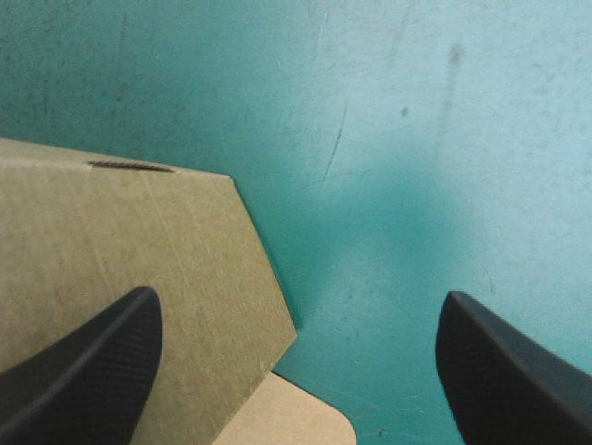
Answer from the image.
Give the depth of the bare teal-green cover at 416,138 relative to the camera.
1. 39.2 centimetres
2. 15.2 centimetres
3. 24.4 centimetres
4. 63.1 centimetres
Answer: 3.
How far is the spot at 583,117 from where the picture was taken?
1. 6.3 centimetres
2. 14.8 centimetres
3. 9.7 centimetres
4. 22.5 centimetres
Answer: 4.
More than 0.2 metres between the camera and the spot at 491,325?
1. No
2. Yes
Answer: 1.
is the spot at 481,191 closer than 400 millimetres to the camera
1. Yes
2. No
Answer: 1.
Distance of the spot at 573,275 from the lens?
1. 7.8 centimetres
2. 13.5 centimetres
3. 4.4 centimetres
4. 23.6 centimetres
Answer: 4.
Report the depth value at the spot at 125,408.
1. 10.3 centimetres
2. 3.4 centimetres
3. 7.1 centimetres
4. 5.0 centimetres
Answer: 1.
